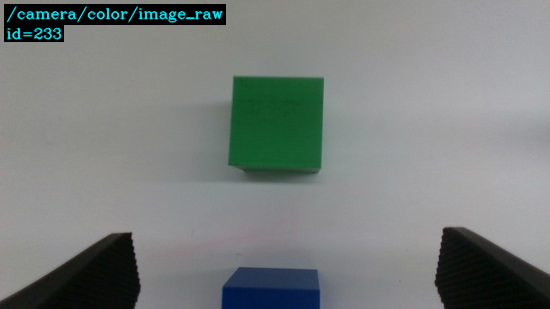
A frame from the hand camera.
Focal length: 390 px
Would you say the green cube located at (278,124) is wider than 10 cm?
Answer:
No
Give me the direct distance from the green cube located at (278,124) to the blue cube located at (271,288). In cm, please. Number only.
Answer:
8.3
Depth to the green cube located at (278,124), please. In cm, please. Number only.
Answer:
20.0
